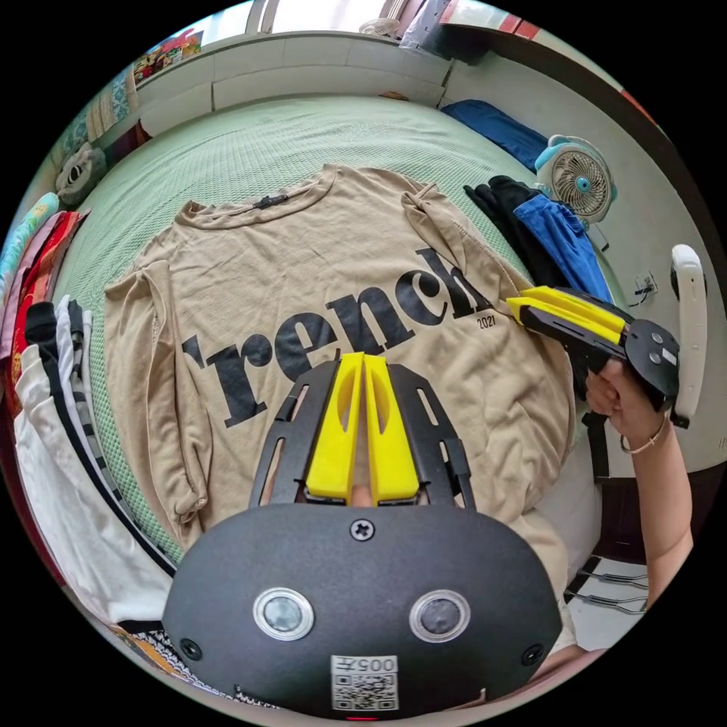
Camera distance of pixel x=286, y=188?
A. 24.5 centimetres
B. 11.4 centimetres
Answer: A
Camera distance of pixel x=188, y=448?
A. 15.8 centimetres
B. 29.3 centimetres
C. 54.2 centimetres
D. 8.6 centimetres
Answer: A
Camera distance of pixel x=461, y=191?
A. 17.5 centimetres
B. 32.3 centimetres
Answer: B
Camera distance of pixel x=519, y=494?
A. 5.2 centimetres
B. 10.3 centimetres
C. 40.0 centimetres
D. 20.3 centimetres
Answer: D
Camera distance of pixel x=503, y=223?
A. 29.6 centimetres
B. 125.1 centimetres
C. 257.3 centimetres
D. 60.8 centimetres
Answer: A
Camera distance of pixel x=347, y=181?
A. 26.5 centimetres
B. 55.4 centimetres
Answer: A
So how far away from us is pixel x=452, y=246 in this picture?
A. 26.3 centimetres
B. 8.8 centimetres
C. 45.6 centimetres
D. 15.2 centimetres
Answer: A
